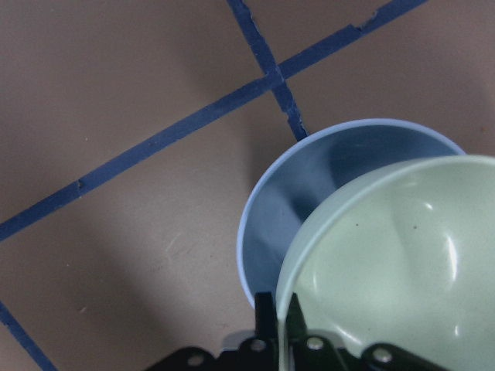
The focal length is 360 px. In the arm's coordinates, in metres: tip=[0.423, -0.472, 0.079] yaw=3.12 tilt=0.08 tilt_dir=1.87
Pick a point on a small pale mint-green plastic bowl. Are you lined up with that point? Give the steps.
Small pale mint-green plastic bowl: pixel (389, 263)
Where the gripper would land: (266, 261)
Offset right in the picture ≈ 0.064 m
Offset up in the picture ≈ 0.008 m
Picture right, in the arm's axes = (cos(yaw), sin(yaw)) = (cos(3.12), sin(3.12)) = (-1.000, 0.022)
Picture up, in the arm's axes = (-sin(yaw), cos(yaw)) = (-0.022, -1.000)
Move = offset right · picture right + offset up · picture up = 0.064 · (-1.000, 0.022) + 0.008 · (-0.022, -1.000) = (-0.064, -0.007) m
New position = tip + move = (0.423, -0.472) + (-0.064, -0.007) = (0.359, -0.479) m
Distance to move = √((-0.064)² + (-0.007)²) = 0.064 m
Lined up (within 0.02 m)? 0.064 ≥ 0.02, so no
